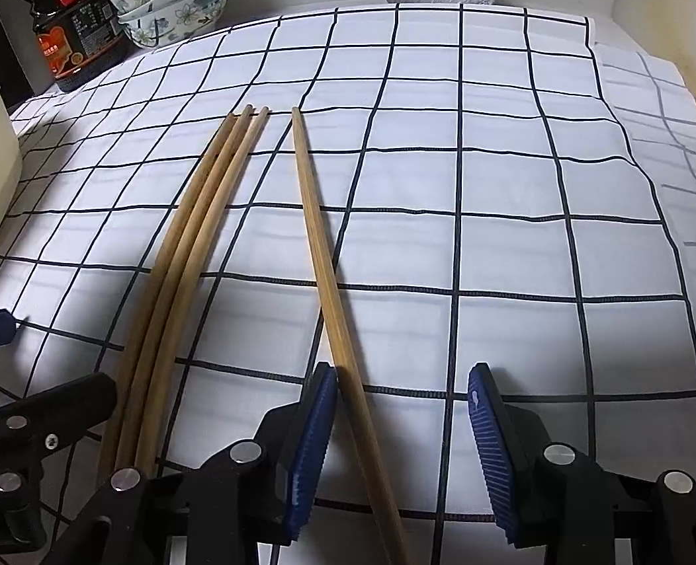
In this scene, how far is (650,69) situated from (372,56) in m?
0.20

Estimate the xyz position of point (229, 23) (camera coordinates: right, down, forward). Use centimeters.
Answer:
(-13.4, -27.1, 35.5)

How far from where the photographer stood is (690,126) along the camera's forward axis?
0.593 ft

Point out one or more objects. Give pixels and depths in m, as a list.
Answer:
- dark grid (531,164): 0.170 m

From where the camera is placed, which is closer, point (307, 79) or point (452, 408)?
point (452, 408)

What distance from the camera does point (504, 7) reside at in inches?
9.07

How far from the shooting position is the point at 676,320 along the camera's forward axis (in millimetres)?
115

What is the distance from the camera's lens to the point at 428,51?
239mm

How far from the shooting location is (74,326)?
0.527ft

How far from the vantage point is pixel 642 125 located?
186mm

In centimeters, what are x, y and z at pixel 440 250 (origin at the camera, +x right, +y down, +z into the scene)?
(3.5, -1.2, 15.3)

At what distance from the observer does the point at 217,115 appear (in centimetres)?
23.7

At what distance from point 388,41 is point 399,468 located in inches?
10.35

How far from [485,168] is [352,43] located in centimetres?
15.5

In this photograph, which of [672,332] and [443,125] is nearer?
[672,332]

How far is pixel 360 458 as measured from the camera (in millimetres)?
113

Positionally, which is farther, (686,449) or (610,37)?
(610,37)

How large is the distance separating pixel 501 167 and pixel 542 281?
2.48 inches
